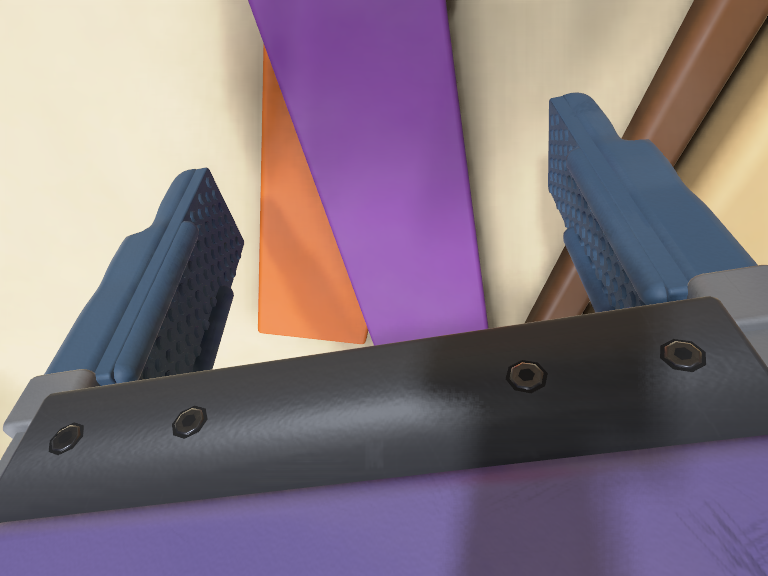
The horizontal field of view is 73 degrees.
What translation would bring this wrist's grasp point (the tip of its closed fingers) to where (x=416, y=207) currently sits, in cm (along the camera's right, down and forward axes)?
(1.2, 0.5, 2.5)

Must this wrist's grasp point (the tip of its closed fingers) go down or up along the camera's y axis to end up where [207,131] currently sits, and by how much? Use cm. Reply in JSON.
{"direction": "up", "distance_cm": 2.3}

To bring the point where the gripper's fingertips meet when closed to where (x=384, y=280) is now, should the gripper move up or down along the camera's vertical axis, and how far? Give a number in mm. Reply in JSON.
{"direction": "down", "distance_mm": 29}

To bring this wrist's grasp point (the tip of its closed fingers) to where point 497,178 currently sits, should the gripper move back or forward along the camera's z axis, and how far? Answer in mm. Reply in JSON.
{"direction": "forward", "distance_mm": 45}

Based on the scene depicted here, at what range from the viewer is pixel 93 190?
0.645 ft

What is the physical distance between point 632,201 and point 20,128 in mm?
196

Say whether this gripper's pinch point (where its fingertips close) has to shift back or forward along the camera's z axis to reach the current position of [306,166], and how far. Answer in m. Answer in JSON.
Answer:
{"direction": "forward", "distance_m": 0.027}

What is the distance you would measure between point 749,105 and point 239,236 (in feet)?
0.524

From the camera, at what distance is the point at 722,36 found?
152 millimetres

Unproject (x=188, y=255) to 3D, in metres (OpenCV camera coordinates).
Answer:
(-0.046, -0.008, 0.121)

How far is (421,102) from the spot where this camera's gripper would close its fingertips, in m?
0.025

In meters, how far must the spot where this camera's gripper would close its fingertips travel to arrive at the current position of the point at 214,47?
0.069

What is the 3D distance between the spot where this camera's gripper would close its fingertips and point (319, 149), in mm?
24

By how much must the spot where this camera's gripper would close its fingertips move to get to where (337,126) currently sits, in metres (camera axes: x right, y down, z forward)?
(-0.013, -0.016, 0.005)

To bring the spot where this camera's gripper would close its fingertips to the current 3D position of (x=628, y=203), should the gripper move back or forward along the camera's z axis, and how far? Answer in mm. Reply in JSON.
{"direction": "back", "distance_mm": 53}

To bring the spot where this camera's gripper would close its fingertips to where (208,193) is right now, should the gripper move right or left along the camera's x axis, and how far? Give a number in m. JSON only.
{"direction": "left", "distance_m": 0.048}

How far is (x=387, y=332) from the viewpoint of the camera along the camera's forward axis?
0.217 metres

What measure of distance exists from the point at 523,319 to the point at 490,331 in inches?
7.37

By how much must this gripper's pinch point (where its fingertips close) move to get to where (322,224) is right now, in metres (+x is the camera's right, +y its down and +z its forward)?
(-0.022, 0.008, 0.044)

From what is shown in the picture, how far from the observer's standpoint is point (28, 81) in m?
0.169
